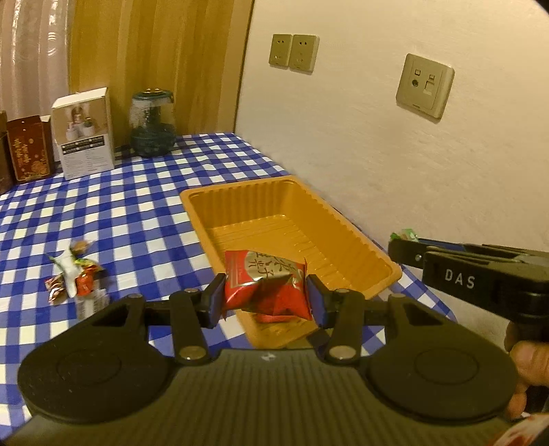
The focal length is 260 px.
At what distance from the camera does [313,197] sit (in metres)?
0.415

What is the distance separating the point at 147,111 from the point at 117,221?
0.285 meters

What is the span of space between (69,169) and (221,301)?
1.866 feet

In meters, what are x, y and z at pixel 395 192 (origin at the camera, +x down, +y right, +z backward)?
(-0.039, 0.215, -0.390)

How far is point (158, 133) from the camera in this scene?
0.558 metres

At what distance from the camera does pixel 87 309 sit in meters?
0.228

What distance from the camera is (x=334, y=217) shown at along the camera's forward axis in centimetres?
37.9

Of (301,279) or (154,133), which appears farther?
(154,133)

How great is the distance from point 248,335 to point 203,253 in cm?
18.4

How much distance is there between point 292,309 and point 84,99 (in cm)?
56.5

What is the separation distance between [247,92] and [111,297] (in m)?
0.654

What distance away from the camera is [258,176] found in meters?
0.582

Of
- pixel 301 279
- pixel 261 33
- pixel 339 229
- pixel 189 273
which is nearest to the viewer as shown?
pixel 301 279

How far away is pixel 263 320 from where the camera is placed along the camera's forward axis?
0.255 metres

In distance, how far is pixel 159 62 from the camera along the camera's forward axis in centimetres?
54.9

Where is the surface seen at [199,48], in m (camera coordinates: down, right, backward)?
(-0.467, -0.187, -0.584)

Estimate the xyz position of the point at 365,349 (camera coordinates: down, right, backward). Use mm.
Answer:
(160, 119, -264)

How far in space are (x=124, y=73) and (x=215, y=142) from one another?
335 millimetres

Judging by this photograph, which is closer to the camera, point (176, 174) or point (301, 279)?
point (301, 279)

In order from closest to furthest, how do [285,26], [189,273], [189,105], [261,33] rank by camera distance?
1. [189,273]
2. [285,26]
3. [261,33]
4. [189,105]

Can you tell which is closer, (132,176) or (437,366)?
(437,366)

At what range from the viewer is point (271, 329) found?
0.827ft

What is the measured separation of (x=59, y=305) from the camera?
0.236 m
